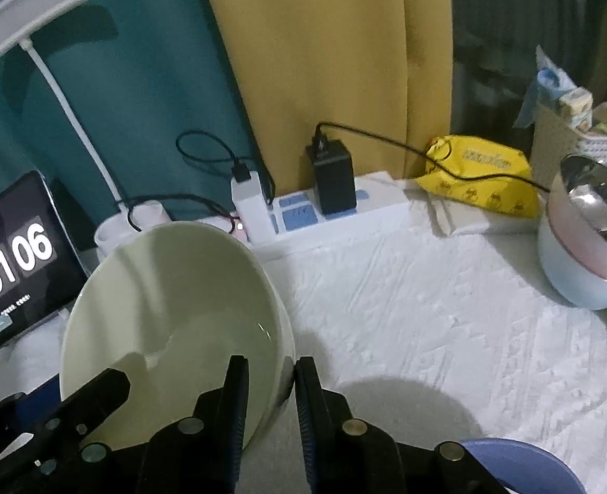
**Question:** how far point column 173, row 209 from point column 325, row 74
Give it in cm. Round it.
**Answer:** 23cm.

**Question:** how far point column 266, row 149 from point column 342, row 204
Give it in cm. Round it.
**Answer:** 10cm.

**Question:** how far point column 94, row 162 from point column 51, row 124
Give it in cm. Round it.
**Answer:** 7cm.

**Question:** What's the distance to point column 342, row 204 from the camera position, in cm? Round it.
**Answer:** 32cm.

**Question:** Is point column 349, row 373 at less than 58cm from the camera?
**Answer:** Yes.

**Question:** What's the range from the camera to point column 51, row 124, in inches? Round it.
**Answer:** 10in.

